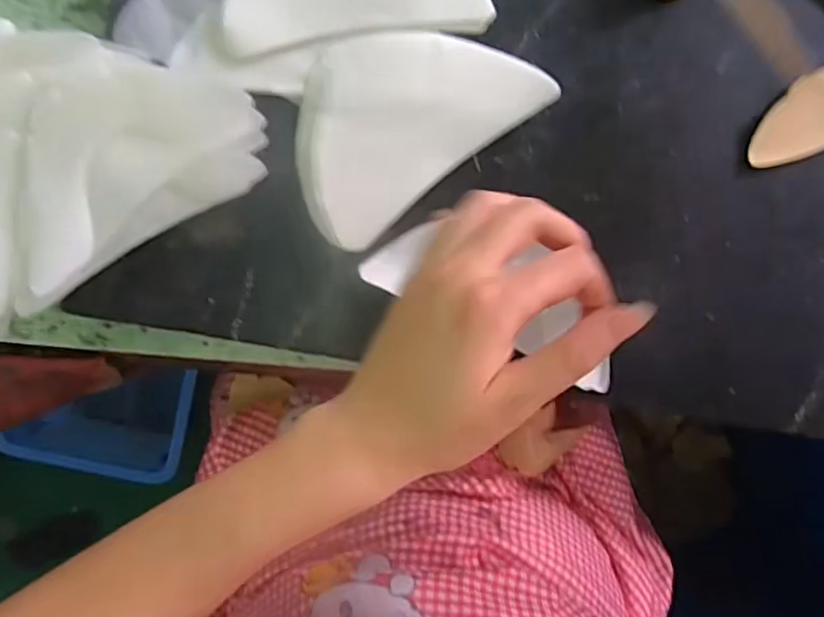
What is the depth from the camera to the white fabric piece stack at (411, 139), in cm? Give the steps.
Edges: (327, 242), (544, 72)
Real size across the view: about 15.8 cm
Size in the image = sqrt((544 - 327)^2 + (242 - 72)^2) = 276 px
Focal length: about 610 px
Distance from the camera = focal length * real size / size in the image = 610 * 15.8 / 276 = 34.9 cm
